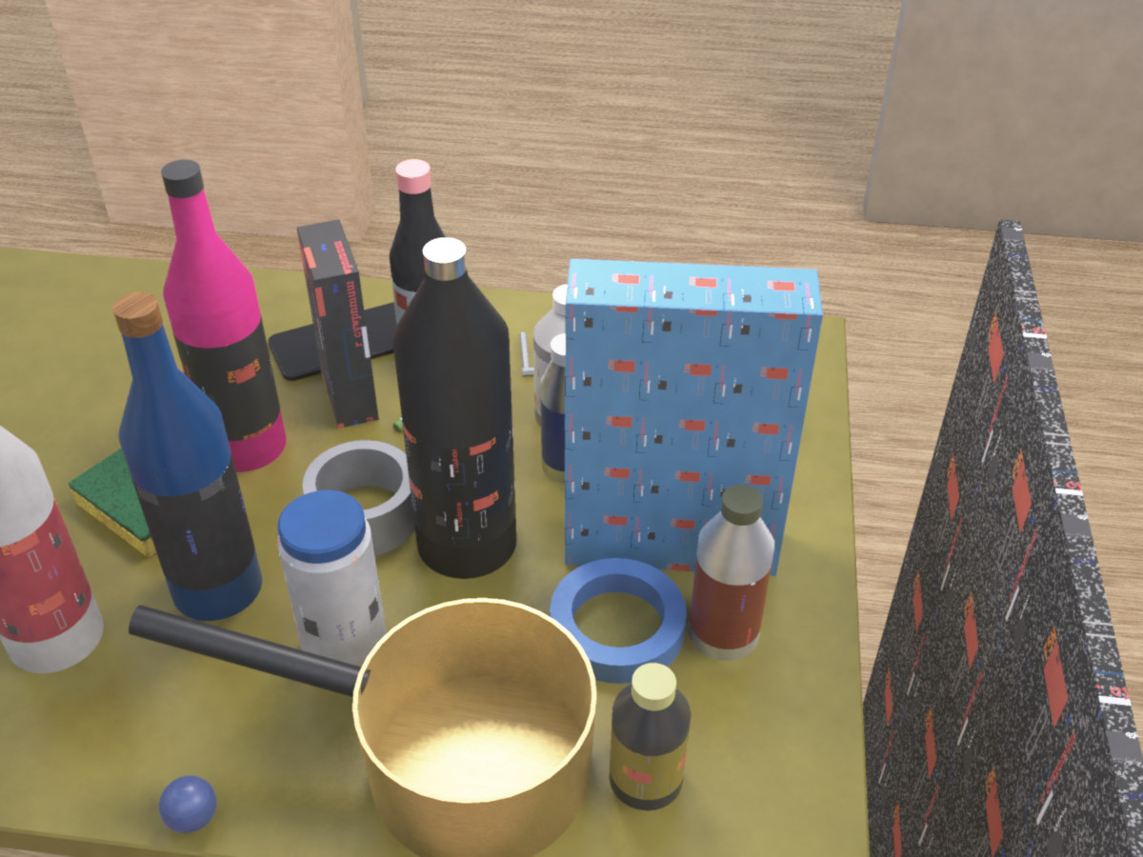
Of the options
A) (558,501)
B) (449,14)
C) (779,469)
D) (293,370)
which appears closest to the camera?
(779,469)

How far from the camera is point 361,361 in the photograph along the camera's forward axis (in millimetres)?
1171

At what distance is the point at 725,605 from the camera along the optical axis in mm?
972

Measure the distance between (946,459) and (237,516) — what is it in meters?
0.794

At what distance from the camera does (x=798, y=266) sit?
2.755m

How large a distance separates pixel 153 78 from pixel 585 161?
1013 mm

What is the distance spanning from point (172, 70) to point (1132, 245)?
210.8 centimetres

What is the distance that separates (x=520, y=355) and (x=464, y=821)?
57.0 cm

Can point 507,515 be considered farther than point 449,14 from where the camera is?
No

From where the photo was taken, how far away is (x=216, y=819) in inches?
36.03

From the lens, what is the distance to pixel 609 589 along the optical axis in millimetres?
1068

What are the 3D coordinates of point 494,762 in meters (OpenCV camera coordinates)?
(-0.058, 0.251, 0.946)

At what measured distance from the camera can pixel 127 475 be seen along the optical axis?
1.132 m

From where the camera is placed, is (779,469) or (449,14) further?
(449,14)

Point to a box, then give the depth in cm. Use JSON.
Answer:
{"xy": [680, 401], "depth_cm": 95.4}

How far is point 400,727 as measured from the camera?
3.177ft

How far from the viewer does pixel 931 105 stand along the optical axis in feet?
8.742

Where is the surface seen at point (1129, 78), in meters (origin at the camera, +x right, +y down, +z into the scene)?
(1.137, -0.714, 2.569)
